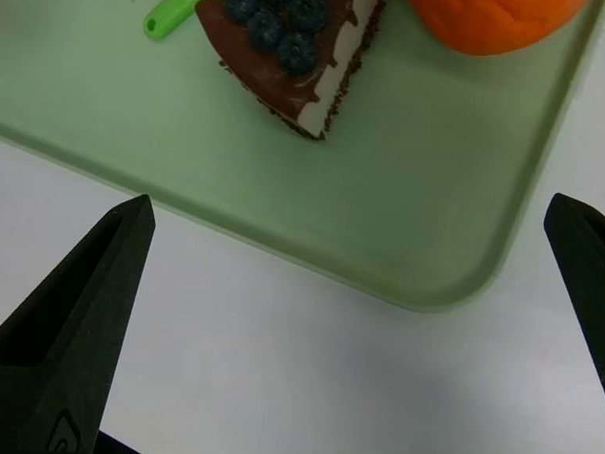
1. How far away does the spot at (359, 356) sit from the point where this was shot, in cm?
The camera is 24.9 centimetres from the spot at (359, 356).
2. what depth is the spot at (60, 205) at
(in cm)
Depth: 29.6 centimetres.
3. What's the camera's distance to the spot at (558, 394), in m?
Looks like 0.224 metres.
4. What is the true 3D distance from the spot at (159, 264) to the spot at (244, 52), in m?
The distance is about 0.127 metres.
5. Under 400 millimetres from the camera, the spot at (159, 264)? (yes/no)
Yes.
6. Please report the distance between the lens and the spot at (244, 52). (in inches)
The camera is 8.3 inches from the spot at (244, 52).
